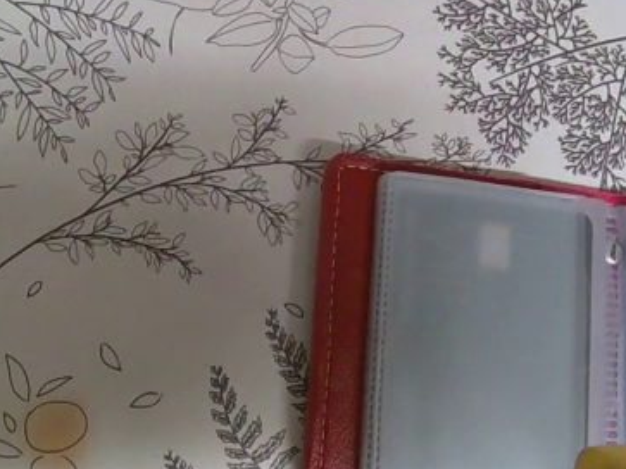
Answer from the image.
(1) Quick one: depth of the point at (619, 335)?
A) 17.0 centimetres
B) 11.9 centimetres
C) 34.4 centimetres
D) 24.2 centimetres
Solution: A)
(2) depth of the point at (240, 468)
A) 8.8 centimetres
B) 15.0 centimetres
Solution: B)
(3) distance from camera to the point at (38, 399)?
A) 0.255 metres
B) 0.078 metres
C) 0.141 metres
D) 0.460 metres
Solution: C)
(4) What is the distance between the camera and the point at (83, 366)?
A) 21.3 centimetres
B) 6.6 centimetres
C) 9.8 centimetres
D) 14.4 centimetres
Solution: D)
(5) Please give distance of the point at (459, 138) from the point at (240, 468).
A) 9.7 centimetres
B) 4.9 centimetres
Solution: A)
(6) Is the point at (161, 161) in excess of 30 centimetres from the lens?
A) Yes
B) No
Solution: B)
